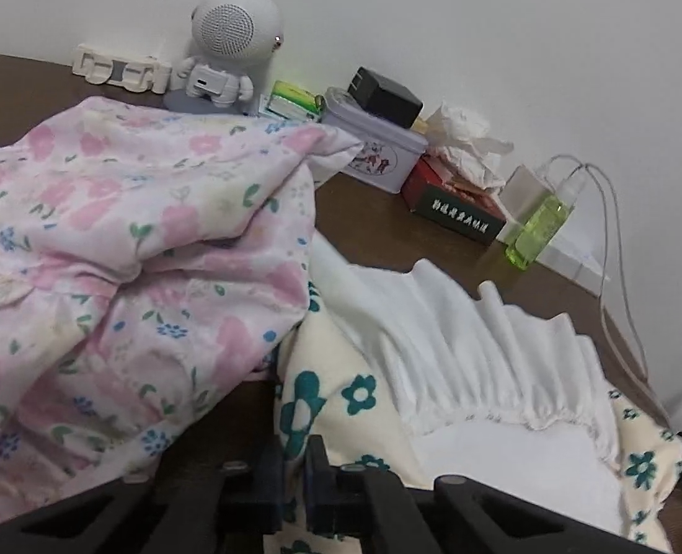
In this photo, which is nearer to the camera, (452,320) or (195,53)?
(452,320)

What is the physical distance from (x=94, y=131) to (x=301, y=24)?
0.972ft

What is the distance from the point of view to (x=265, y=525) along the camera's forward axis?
9.0 cm

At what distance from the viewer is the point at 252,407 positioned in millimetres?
195

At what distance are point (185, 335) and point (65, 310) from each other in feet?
0.139

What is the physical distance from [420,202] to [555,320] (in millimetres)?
168

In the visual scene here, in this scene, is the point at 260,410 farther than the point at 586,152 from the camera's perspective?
No

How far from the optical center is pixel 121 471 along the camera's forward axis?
11.8 cm

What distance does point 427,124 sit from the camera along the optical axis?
458 millimetres

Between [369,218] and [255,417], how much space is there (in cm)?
23.8

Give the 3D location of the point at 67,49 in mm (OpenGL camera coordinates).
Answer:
(-280, 255, -391)

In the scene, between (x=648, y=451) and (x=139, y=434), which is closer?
(x=139, y=434)

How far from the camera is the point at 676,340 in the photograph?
2.443 feet

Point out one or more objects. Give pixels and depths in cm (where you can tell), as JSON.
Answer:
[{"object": "pink floral garment", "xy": [31, 285], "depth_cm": 12.7}, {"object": "white tin", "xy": [374, 149]}, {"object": "dark red box", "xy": [453, 206], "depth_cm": 44.9}, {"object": "white robot-shaped speaker", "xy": [230, 49], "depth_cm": 36.6}, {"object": "collar", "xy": [478, 360], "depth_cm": 28.6}, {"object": "green bottle", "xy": [538, 227], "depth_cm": 47.3}]

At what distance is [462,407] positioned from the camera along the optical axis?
0.818 ft

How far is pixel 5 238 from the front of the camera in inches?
5.21

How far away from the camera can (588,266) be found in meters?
0.562

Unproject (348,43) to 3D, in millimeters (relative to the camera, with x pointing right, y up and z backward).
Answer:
(12, 241, -436)
